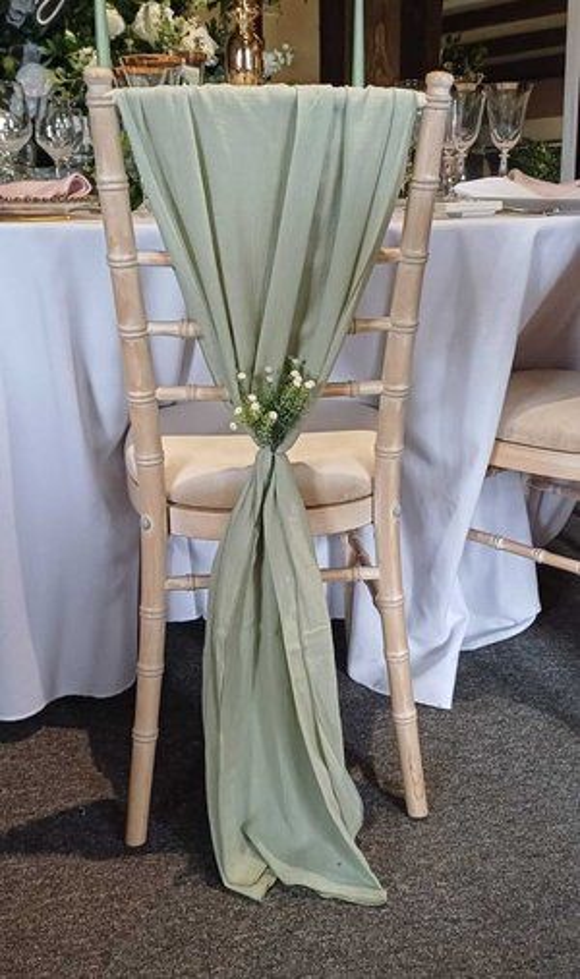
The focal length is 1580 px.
Question: Measure longest side of the light wood chair frame near (196, 392). Answer in cm.
Answer: 96

Question: What's the light wood chair frame near (196, 392)'s width (cm)?
Answer: 33

Question: would the small white flower sprig near (273, 402) be more than 5 centimetres across
Write 1 for yes and 0 for no.
Answer: 1

Question: What's the span of the wine glass near (464, 120) along its longest direction (cm)?
Answer: 16

Question: For this image, determine the depth of the light wood chair frame near (196, 392). Answer in cm.
Answer: 193

